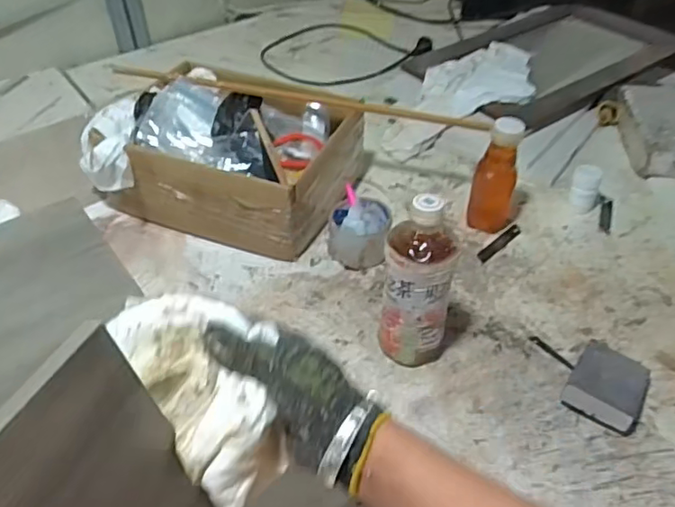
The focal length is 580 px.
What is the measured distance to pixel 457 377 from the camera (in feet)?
2.111

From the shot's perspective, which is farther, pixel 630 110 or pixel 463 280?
pixel 630 110

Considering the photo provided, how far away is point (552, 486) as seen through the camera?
546mm

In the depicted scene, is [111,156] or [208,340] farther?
[111,156]

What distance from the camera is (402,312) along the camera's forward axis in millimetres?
603

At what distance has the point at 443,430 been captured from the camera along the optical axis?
1.937ft

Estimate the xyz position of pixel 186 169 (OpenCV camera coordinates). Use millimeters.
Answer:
(-202, -112, 783)

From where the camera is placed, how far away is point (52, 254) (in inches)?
22.94

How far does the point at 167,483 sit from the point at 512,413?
1.240 feet

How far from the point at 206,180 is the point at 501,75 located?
1.981ft

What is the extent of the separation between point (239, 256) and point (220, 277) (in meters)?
0.047

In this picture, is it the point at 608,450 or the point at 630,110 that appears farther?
the point at 630,110

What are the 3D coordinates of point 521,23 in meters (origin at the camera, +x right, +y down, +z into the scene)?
(0.401, -0.499, 1.287)

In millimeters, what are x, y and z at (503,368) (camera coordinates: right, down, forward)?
(185, 129, 645)

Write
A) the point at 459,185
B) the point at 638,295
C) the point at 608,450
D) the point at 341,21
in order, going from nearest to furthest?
the point at 608,450
the point at 638,295
the point at 459,185
the point at 341,21

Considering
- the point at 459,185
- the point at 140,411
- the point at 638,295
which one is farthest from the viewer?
the point at 459,185

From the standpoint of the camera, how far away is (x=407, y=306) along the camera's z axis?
0.592 metres

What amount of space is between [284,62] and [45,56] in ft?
1.662

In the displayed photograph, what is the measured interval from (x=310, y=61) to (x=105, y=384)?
111.3 centimetres

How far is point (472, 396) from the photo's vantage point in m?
0.624

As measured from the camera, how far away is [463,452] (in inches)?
22.68

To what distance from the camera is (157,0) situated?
4.256 ft

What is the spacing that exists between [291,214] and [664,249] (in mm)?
533
